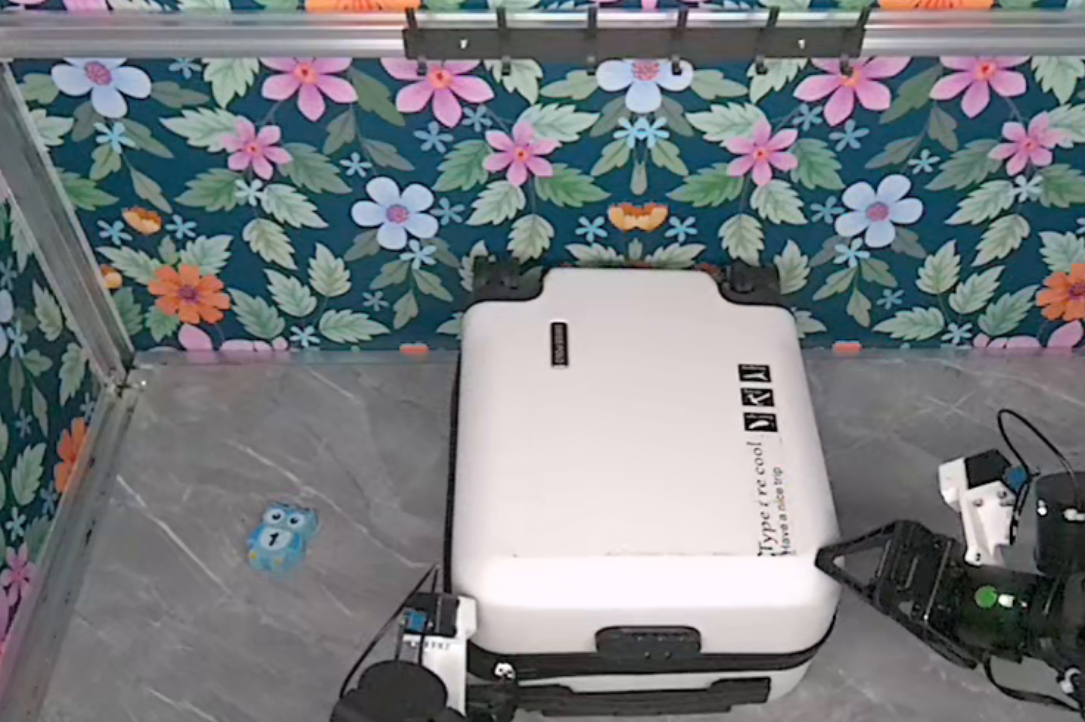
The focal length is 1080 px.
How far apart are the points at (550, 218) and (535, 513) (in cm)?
41.3
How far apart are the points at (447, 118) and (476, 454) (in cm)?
35.9
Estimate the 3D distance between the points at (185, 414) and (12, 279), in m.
0.216
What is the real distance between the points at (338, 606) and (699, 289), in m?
0.449
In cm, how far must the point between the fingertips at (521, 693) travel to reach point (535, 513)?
14.8
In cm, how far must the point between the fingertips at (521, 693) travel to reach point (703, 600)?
16.9
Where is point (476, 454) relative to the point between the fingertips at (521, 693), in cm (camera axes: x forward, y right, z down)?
1.3, -3.7, -19.1
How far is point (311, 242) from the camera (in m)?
1.136
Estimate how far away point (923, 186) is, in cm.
109.3
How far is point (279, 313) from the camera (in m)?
1.214
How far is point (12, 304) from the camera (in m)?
1.069
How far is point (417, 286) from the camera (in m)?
1.182
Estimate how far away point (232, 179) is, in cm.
107.3
